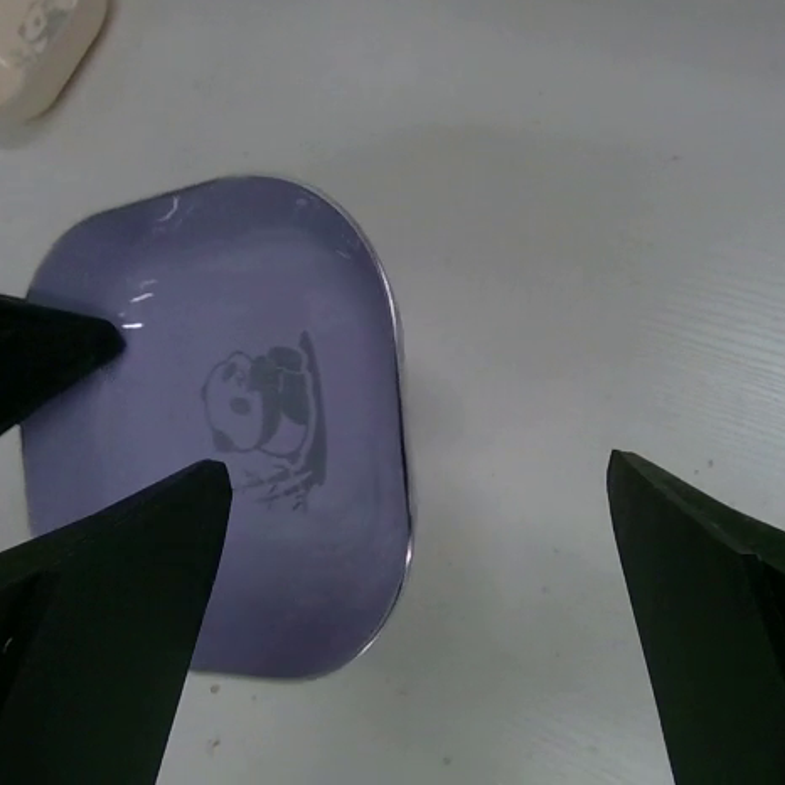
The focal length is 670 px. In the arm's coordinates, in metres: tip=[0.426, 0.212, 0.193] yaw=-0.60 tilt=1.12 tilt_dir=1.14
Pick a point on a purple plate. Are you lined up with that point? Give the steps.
Purple plate: at (245, 292)
Spot straight below the gripper: (548, 502)
Gap right in the picture ≈ -0.075 m
Gap up in the picture ≈ 0.065 m
Picture right, in the arm's axes = (cos(yaw), sin(yaw)) = (cos(-0.60), sin(-0.60)) = (0.825, -0.565)
Picture up, in the arm's axes = (-sin(yaw), cos(yaw)) = (0.565, 0.825)
Move = gap right * picture right + gap up * picture up = -0.075 * (0.825, -0.565) + 0.065 * (0.565, 0.825) = (-0.025, 0.096) m
Goal = tip + move = (0.426, 0.212) + (-0.025, 0.096) = (0.401, 0.308) m
Distance to move = sqrt((-0.025)^2 + 0.096^2) = 0.099 m
Lined up (within 0.02 m)? 0.099 >= 0.02, so no
